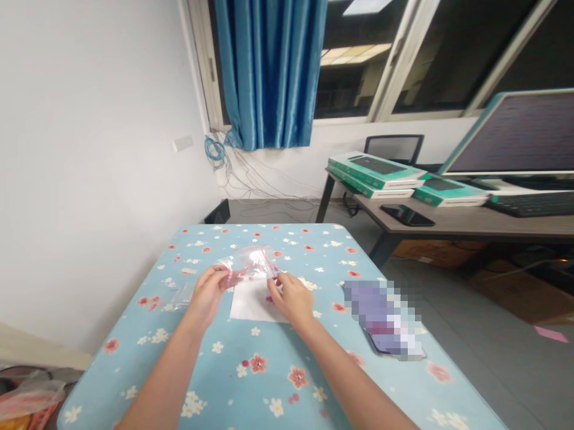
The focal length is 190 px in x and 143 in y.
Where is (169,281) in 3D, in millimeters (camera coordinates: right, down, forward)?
(-294, 228, 429)

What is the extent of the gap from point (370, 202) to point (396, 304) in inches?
18.67

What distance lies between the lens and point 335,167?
115.2cm

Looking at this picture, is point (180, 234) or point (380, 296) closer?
point (380, 296)

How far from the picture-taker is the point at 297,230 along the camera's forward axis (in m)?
0.696

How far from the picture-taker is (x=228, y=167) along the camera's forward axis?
1975mm

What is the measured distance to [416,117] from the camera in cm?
217.4

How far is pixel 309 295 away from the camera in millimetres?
388

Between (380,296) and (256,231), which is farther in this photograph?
(256,231)

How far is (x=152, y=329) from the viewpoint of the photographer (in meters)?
0.321

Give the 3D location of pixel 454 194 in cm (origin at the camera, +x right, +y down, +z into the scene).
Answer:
(54.8, -9.5, 81.9)

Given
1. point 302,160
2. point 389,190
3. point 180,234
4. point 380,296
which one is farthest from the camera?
point 302,160

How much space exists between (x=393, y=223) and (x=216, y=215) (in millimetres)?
1129

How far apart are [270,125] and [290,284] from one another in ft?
5.895

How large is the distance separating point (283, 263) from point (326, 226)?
10.64 inches

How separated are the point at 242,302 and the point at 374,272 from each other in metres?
0.344

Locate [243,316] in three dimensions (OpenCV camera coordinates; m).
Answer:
(-0.089, 0.280, 0.382)

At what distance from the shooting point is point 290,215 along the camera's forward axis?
208.7 cm

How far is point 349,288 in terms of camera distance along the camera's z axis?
0.478 metres

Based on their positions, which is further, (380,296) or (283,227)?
(283,227)

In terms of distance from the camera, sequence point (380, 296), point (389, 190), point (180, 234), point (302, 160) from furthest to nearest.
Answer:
1. point (302, 160)
2. point (389, 190)
3. point (180, 234)
4. point (380, 296)

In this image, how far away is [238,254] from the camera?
0.550m

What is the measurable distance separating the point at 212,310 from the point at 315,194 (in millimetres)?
2239
